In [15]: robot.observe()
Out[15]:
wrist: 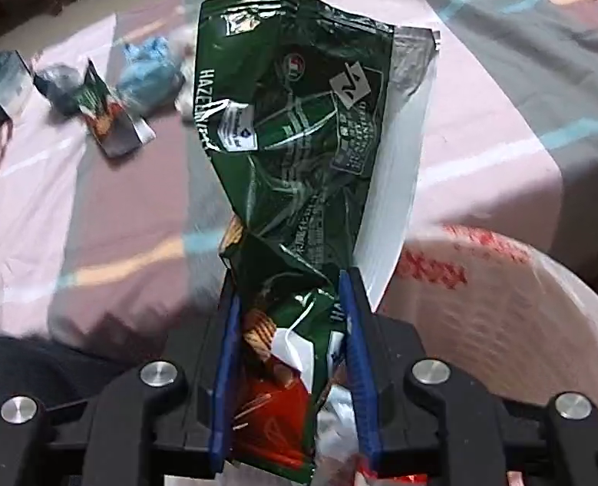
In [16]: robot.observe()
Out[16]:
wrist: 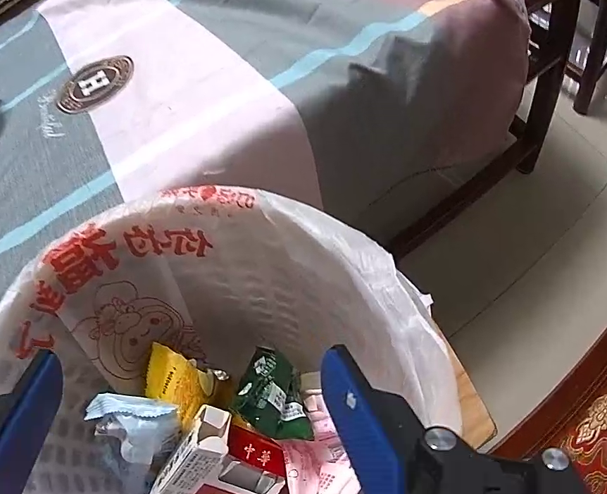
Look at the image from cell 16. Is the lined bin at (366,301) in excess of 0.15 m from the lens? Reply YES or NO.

YES

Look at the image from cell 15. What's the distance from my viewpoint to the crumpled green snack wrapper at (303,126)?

0.117 m

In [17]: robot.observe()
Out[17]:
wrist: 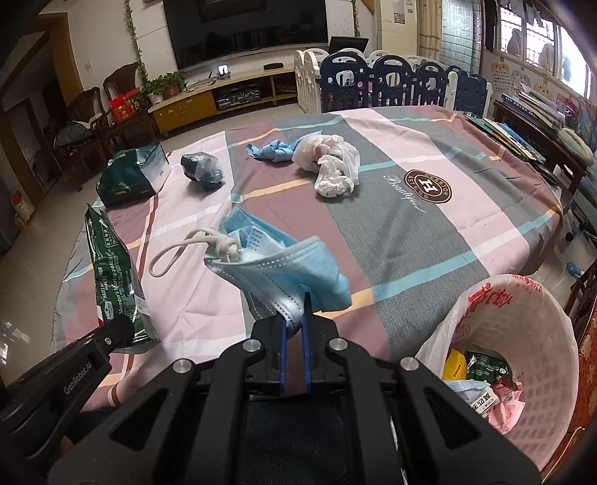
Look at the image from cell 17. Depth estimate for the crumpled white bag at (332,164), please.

0.291 m

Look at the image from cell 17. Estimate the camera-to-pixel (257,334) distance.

0.086 m

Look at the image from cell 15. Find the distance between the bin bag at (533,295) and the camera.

0.277 m

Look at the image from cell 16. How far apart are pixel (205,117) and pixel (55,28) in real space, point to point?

0.342 m

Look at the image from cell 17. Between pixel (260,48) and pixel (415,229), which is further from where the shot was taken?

Pixel (260,48)

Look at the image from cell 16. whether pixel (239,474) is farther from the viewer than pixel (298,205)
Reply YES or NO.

YES

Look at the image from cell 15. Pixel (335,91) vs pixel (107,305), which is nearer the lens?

Pixel (335,91)

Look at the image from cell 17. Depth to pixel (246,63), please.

1.887 m

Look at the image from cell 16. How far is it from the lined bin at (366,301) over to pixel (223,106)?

0.178 m

